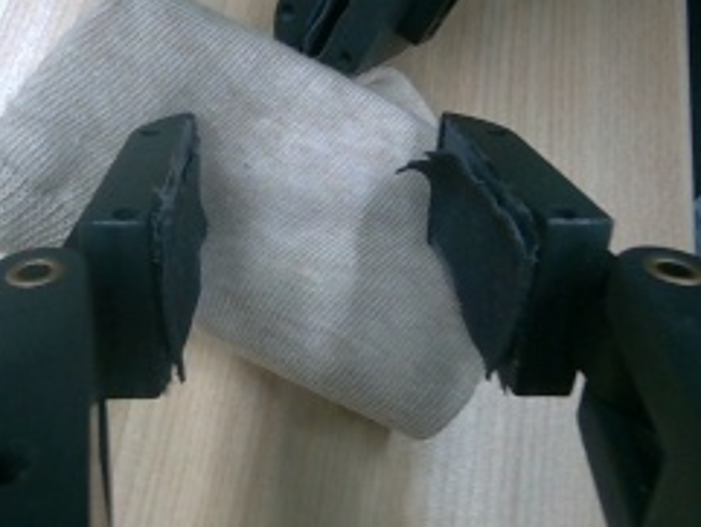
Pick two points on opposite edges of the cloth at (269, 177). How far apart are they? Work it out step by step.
True span ≈ 4.8 cm
Opposite edges: (202, 325), (320, 65)
Span in the image = √((320 − 202)² + (325 − 65)²) = 286 px
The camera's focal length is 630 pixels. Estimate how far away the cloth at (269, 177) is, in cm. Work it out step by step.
Depth = focal length × true span ÷ span in the image = 630 × 4.8 ÷ 286 = 10.6 cm
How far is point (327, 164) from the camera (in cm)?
10.6
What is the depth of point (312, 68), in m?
0.11
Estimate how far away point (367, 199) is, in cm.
10.2
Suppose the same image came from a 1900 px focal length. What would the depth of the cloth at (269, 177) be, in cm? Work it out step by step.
Depth = focal length × true span ÷ span in the image = 1900 × 4.8 ÷ 286 = 31.9 cm
